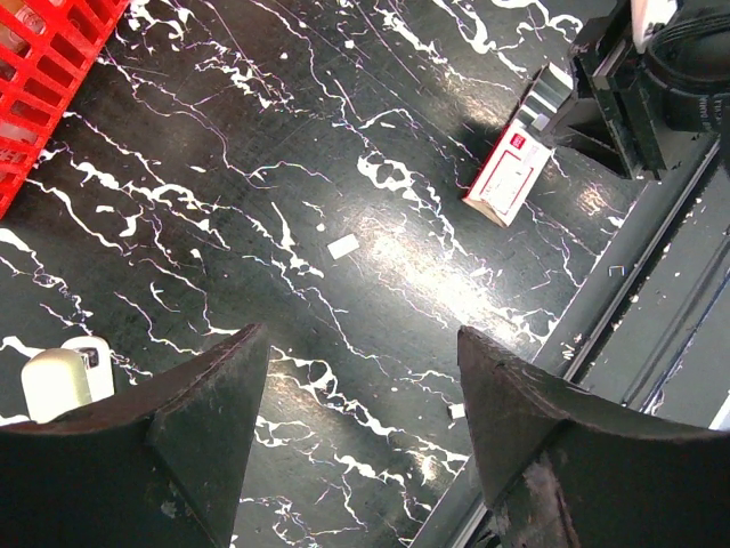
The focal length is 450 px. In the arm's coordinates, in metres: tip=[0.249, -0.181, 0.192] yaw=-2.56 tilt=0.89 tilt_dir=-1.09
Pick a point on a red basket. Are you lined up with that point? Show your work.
Red basket: at (51, 42)
Spot straight below the gripper: (331, 308)
Gap right in the image ≈ -0.162 m
Gap up in the image ≈ 0.150 m
Image right, in the arm's axes = (cos(yaw), sin(yaw)) = (cos(-2.56), sin(-2.56)) = (-0.836, -0.549)
Image up, in the arm's axes = (-sin(yaw), cos(yaw)) = (0.549, -0.836)
Move = gap right × image right + gap up × image up = -0.162 × (-0.836, -0.549) + 0.150 × (0.549, -0.836) = (0.218, -0.036) m
New position = tip + move = (0.249, -0.181) + (0.218, -0.036) = (0.467, -0.217) m
Length of the move = √(0.218² + (-0.036)²) = 0.221 m
Lined up (within 0.02 m)? 0.221 ≥ 0.02, so no
